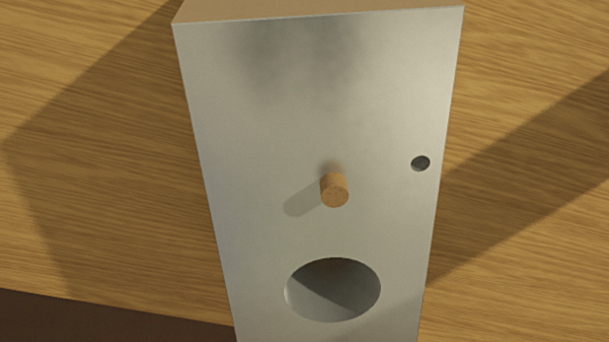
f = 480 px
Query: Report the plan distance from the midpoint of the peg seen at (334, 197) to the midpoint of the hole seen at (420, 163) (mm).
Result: 37
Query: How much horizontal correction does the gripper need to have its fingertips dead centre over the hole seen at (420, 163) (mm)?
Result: 50
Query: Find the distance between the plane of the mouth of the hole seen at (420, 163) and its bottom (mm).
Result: 6
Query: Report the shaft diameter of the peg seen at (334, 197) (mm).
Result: 12
